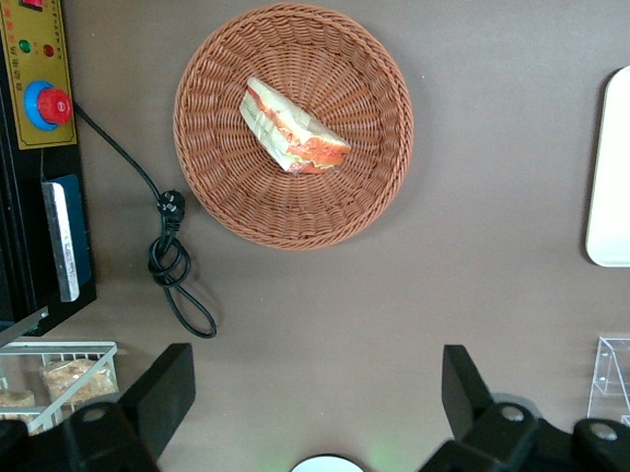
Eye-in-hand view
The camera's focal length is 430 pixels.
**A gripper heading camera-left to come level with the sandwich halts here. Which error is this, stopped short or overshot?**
Stopped short.

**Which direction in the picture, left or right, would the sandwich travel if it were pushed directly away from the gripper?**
Left.

